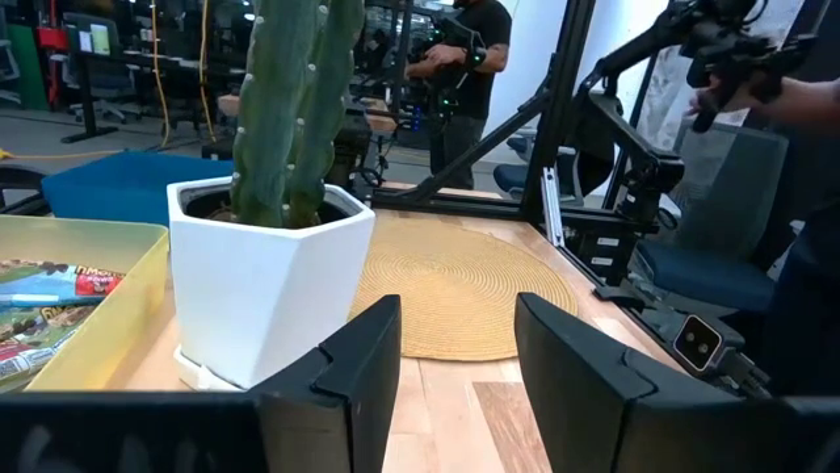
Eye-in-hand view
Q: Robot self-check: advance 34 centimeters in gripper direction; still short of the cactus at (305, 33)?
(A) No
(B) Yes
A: A
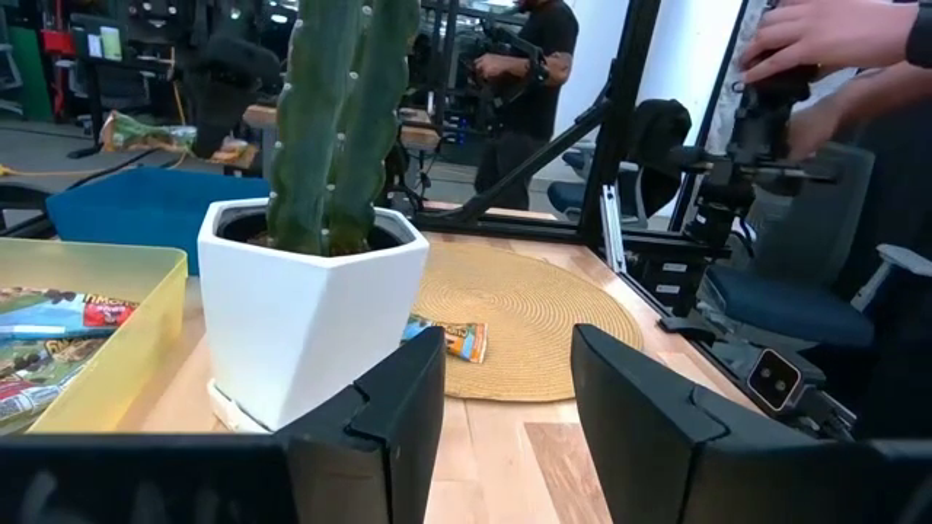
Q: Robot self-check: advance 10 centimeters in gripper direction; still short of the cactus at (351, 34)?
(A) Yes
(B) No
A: A
